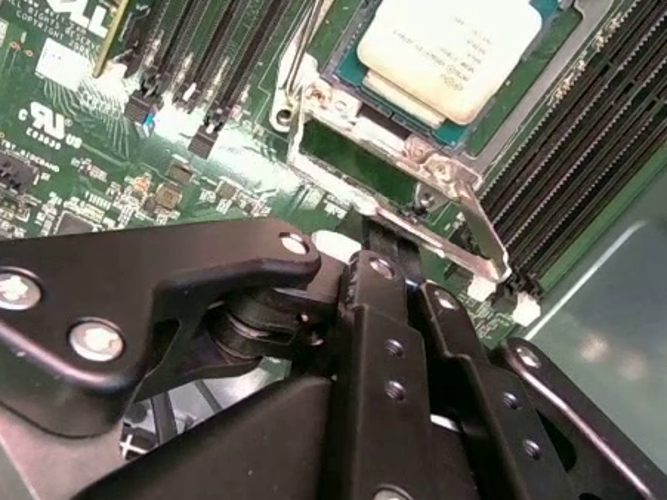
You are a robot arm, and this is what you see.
Query: So how far away from us is pixel (x=0, y=283) in this picture? Round it.
Result: Roughly 0.07 m from the viewpoint.
Query: How far is the cover seen at (x=414, y=178) from where the picture was taken? Round it.
Result: Maybe 0.20 m.
Query: Camera distance of the cpu seen at (x=456, y=21)? Round it.
Result: 0.17 m, roughly.
